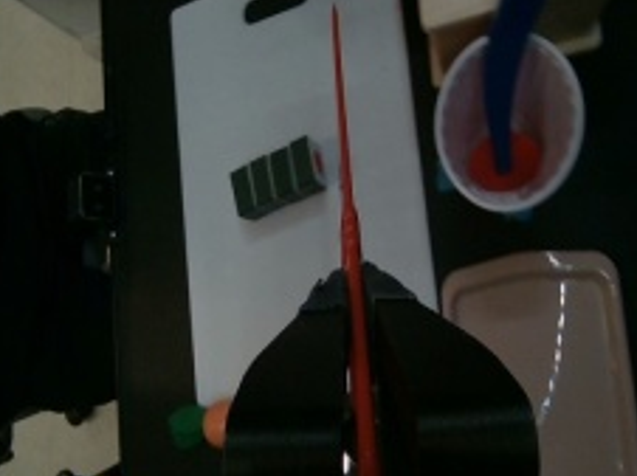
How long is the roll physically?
about 9 cm
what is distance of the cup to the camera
about 35 cm
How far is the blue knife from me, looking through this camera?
about 30 cm
